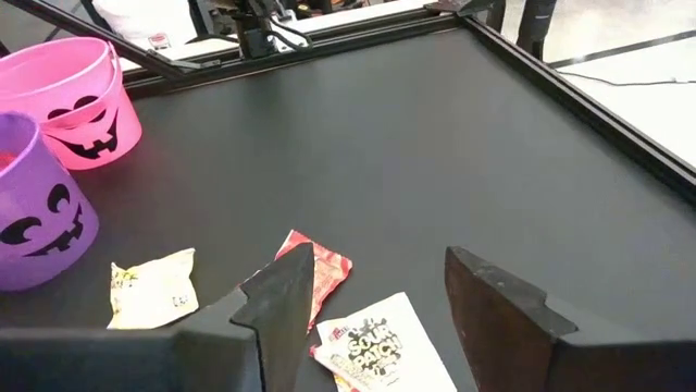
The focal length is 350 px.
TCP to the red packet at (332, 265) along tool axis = 18 cm.
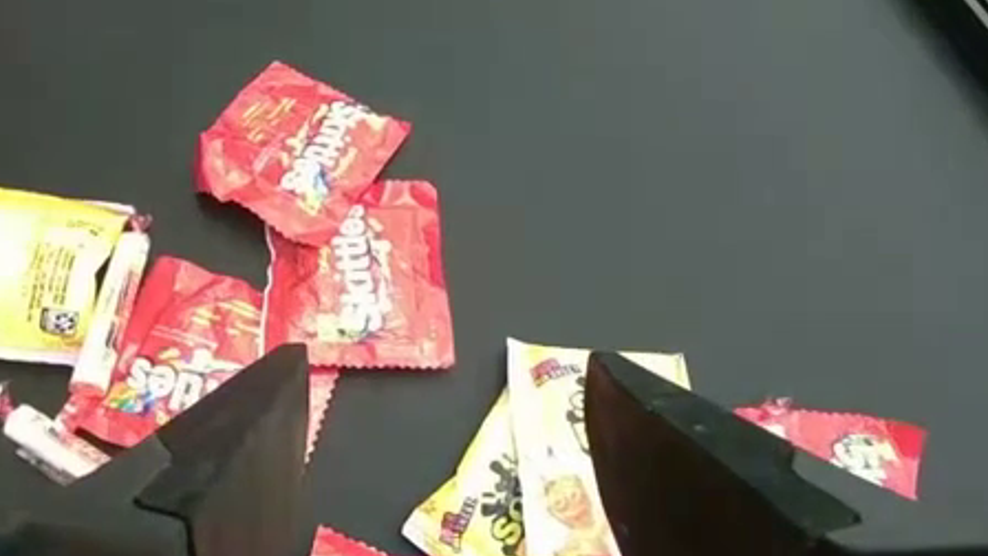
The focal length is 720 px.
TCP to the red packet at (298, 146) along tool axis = 20 cm.
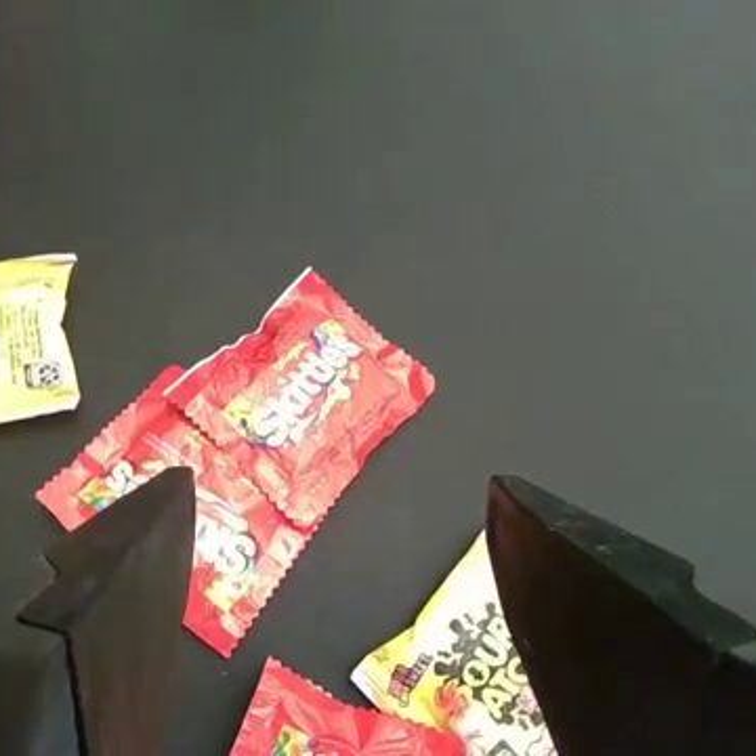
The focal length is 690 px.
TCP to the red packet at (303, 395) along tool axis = 14 cm.
